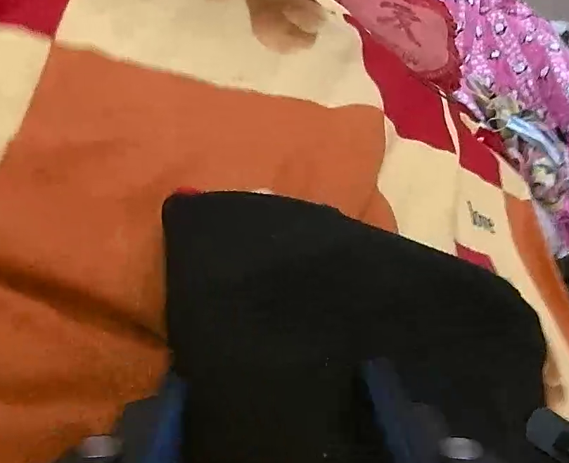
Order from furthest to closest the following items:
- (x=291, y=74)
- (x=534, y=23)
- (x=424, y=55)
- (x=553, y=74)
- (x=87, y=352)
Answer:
(x=534, y=23) → (x=553, y=74) → (x=424, y=55) → (x=291, y=74) → (x=87, y=352)

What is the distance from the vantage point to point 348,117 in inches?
12.09

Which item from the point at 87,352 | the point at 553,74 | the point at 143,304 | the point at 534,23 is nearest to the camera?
the point at 87,352

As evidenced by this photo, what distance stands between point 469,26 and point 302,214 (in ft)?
4.219

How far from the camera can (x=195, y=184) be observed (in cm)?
19.8

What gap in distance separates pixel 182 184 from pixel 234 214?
0.161 ft

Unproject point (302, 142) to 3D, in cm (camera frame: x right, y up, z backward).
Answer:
(1.1, 5.5, -26.3)

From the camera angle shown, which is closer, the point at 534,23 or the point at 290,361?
the point at 290,361

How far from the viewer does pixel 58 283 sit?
121 millimetres

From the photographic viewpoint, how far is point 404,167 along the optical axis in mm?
342

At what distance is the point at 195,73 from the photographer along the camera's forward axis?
0.831 ft

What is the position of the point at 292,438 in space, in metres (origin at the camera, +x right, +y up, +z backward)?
(0.002, -0.051, -0.099)

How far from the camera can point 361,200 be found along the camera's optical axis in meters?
0.269

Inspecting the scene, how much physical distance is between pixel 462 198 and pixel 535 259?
0.147 m

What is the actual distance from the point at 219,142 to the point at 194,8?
121 mm

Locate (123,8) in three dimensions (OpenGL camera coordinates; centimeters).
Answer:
(-10.5, 14.9, -24.5)

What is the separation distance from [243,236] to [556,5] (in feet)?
6.996

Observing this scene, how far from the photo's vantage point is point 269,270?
0.448ft

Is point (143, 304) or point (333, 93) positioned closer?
point (143, 304)

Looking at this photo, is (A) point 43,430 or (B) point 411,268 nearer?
(A) point 43,430

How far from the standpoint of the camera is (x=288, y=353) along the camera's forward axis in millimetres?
117

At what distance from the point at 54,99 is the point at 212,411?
161mm

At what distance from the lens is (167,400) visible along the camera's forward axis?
9.1 cm
